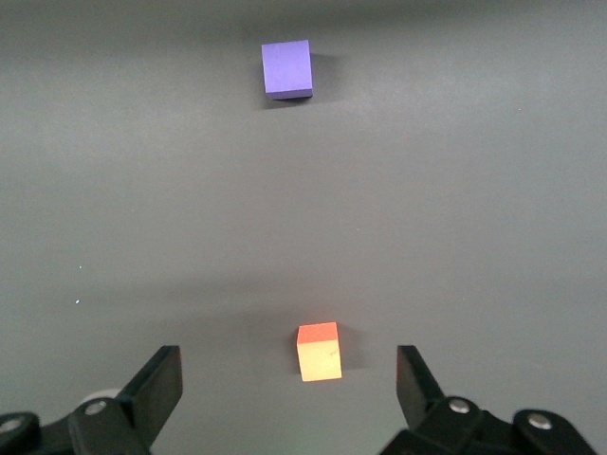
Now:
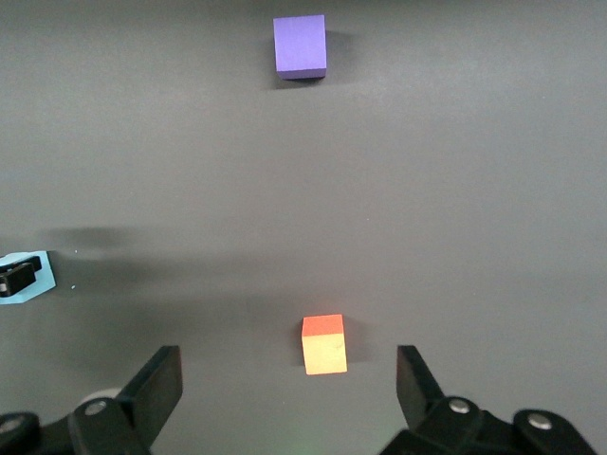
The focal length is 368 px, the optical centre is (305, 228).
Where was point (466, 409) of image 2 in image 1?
on the gripper
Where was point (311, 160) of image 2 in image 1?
[302, 174]
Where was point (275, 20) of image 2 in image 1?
[263, 46]
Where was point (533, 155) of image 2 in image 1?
[513, 164]
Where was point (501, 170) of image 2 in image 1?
[483, 178]
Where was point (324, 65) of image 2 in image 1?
[310, 86]
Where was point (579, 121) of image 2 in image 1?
[554, 131]
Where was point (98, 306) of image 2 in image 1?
[101, 319]
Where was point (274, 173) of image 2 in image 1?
[267, 188]
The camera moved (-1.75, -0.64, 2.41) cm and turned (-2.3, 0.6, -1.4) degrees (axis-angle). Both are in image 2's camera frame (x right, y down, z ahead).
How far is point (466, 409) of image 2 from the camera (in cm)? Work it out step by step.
Match in image 1: it moves with the camera, so can't triangulate
Depth by eye ≈ 10.1 cm
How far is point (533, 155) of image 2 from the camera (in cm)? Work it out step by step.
Match in image 1: (513, 164)
Lens distortion: small
With the camera's turn undone = (513, 164) rotated by (2.3, -0.6, 1.4) degrees = (511, 154)
Parallax in x = 511 - 533 = -22 px
Pixels from centre = 511 - 305 = 206 px
Depth = (focal length · move right - pixels from centre · move ahead) / parallax = (368 · (-1.75) - 206 · 2.41) / (-22) = (-644 - 496.46) / (-22) = -1140.46 / (-22) = 51.8 cm
